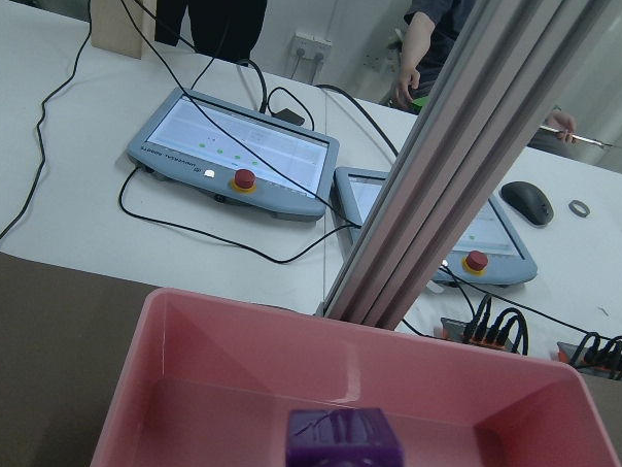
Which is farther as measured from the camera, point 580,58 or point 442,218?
point 442,218

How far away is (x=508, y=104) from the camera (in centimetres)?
27.6

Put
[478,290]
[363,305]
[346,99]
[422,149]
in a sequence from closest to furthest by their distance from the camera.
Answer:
[422,149]
[363,305]
[478,290]
[346,99]

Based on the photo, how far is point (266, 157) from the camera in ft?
2.477

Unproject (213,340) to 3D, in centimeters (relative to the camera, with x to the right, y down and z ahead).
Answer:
(-7.0, 7.7, 34.4)

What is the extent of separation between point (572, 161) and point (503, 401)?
0.952m

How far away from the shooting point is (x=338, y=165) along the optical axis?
85.4 centimetres

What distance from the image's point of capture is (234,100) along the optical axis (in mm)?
916

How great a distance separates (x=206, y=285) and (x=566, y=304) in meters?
0.563

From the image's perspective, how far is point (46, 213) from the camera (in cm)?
59.6

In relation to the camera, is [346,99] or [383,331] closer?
[383,331]

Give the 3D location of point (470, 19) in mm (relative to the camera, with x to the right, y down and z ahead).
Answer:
(89, -120, 270)

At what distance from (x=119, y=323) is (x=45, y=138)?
1.397 feet

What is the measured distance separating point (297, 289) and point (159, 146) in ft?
0.966

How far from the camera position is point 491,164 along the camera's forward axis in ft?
0.998

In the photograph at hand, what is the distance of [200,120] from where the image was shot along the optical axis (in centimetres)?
77.9

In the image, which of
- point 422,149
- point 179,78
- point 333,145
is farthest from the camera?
point 179,78

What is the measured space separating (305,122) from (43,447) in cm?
73.5

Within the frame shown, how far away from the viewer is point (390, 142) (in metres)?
0.952

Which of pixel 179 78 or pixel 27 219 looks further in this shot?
pixel 179 78

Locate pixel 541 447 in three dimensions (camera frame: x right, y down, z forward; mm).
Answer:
(181, 169, 375)

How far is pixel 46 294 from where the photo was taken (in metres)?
0.399

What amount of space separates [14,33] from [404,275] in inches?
34.54
